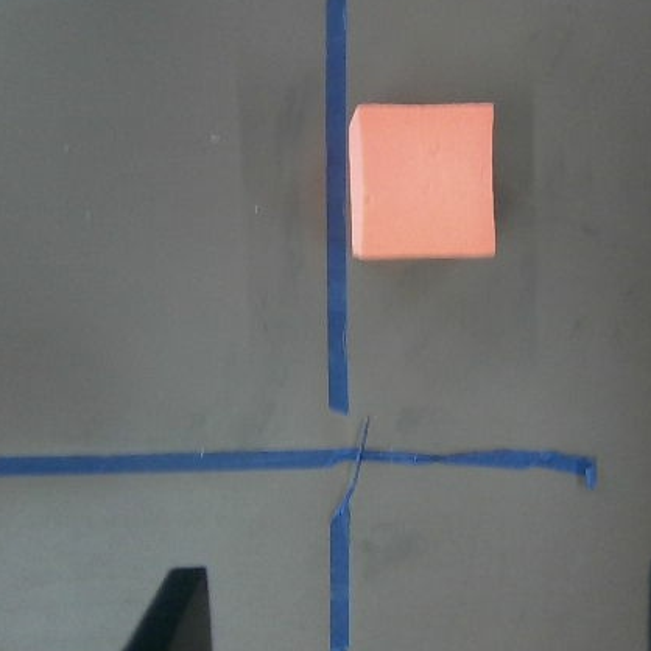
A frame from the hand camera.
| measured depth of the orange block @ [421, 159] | 30 centimetres |
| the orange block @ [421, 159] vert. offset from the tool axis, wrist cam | up by 11 centimetres |
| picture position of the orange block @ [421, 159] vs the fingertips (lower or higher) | higher |
